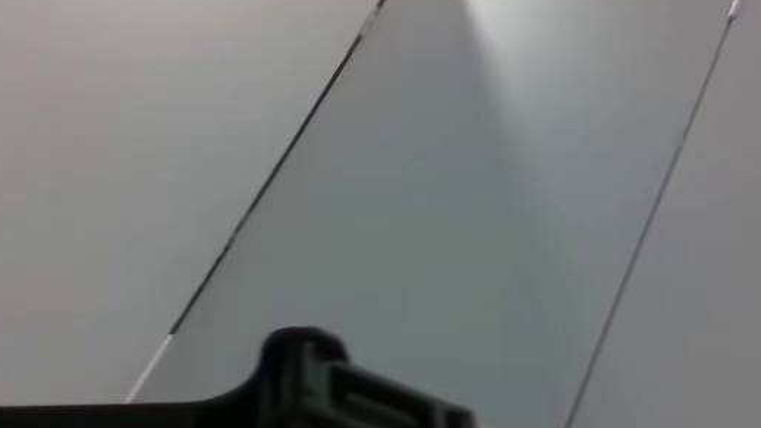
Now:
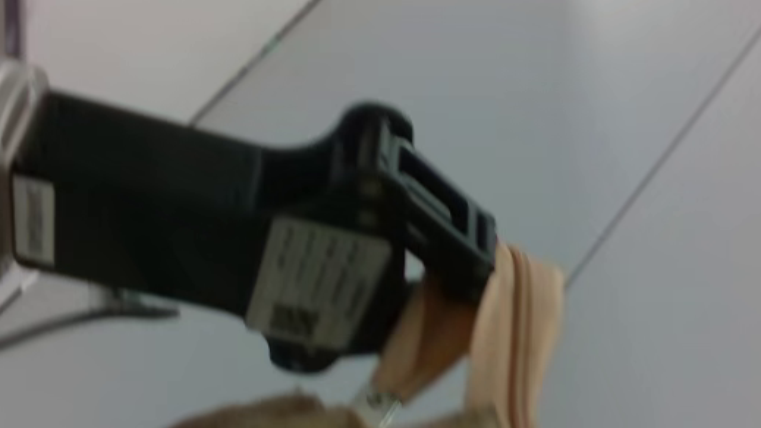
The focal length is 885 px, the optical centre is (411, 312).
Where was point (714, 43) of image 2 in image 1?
[671, 138]
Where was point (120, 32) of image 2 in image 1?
[97, 269]
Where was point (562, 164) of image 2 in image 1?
[552, 292]
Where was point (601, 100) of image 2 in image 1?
[575, 219]
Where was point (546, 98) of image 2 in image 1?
[520, 231]
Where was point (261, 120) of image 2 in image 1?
[250, 317]
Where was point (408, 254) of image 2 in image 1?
out of view
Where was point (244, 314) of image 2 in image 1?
out of view
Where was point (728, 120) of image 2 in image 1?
[706, 211]
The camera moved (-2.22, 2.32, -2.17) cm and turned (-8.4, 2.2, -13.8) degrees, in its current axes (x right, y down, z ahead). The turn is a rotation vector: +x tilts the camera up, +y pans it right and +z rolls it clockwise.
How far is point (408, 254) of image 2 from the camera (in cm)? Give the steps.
Same point in image 1: out of view, so can't triangulate
Depth ≈ 24.8 cm
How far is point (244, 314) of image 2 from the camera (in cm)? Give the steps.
Same point in image 1: out of view, so can't triangulate
Depth ≈ 25.8 cm
